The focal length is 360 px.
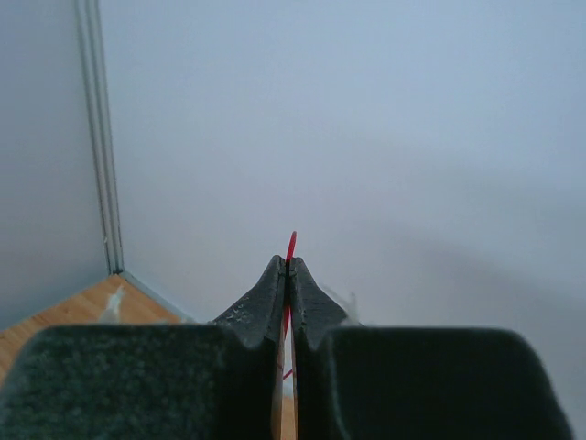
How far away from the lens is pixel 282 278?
118 mm

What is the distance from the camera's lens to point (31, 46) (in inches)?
25.59

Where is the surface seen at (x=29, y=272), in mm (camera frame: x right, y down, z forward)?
(-591, 125, 798)

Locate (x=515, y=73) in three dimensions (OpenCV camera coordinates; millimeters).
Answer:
(234, -150, 367)

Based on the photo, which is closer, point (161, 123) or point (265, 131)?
point (265, 131)

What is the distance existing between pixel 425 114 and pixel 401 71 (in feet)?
0.19

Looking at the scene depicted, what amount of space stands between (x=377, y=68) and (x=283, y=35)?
148 millimetres

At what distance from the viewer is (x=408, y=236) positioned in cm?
48.7

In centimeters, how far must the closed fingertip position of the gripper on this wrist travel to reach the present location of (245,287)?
58.7

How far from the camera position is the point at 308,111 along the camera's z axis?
20.17 inches

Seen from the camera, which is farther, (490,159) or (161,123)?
(161,123)

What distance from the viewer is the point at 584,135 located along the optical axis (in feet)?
1.16

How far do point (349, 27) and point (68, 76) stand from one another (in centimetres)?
59.7

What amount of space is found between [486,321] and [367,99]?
330 mm

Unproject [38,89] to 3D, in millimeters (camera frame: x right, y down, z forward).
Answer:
(-489, -249, 684)

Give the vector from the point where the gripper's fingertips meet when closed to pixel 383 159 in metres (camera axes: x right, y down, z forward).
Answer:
(0.130, -0.096, 0.324)

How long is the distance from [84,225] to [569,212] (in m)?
0.95

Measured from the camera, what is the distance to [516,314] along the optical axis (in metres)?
0.44

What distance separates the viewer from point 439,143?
0.43 metres

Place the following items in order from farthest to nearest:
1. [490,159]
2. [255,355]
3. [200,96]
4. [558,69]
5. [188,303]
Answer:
[188,303], [200,96], [490,159], [558,69], [255,355]

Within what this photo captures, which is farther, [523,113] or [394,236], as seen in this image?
[394,236]

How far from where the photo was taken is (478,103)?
0.39m

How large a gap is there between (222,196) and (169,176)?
150 millimetres

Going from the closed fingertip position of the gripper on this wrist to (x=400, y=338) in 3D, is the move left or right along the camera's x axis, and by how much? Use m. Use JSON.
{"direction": "right", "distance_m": 0.017}

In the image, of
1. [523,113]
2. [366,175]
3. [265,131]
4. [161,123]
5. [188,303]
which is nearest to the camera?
[523,113]

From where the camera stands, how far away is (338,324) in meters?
0.08

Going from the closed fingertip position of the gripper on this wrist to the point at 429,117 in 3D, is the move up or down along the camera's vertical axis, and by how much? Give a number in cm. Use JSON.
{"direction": "up", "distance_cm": 13.9}
